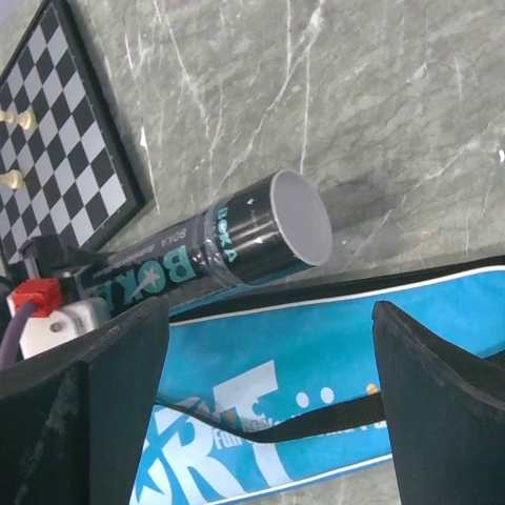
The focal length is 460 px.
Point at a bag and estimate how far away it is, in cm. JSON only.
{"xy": [269, 381], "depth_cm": 38.1}
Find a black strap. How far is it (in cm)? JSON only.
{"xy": [350, 415], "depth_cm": 32.7}
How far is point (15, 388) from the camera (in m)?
0.074
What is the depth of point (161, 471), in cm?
46.6
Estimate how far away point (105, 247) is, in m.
0.551
